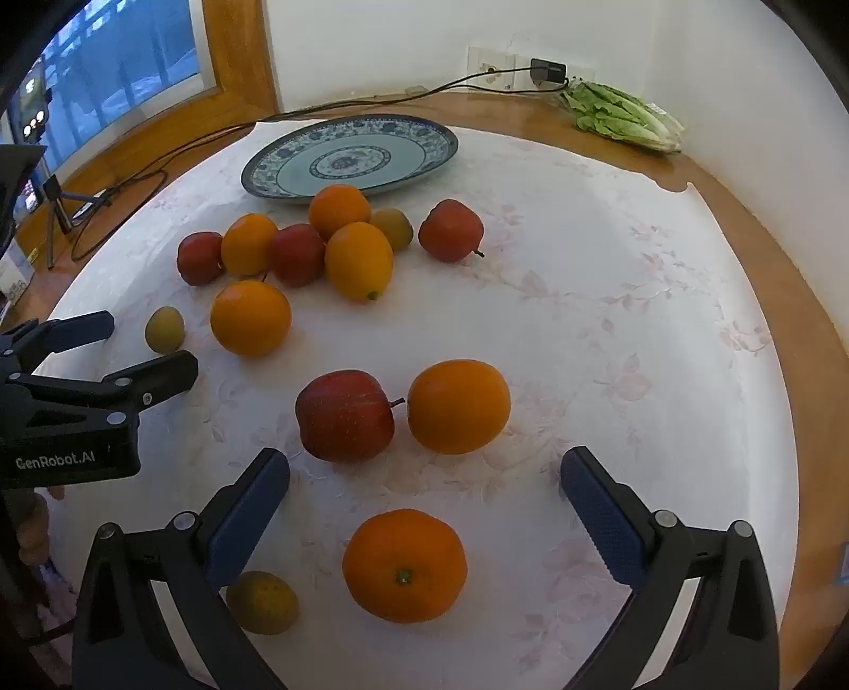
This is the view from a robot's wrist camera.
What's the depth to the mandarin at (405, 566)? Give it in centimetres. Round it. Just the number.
7

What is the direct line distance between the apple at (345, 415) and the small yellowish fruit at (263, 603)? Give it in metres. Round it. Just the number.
0.07

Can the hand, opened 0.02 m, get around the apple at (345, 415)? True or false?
false

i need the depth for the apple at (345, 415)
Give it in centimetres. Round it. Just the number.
9

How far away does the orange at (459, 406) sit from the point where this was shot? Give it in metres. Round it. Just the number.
0.10

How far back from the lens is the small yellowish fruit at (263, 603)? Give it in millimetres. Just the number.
72

